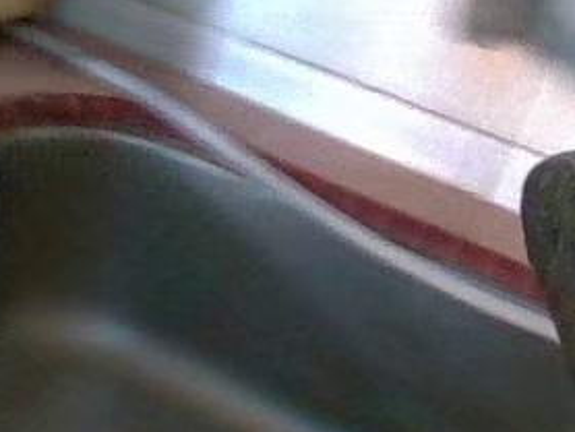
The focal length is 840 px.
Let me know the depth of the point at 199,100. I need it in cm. 51.0
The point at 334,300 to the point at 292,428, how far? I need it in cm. 8.5
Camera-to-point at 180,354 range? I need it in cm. 49.4
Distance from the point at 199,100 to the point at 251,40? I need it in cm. 5.1
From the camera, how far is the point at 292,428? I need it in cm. 47.7
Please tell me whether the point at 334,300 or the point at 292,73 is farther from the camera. point at 292,73
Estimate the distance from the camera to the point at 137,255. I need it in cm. 48.3
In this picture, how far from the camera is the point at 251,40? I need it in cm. 51.7
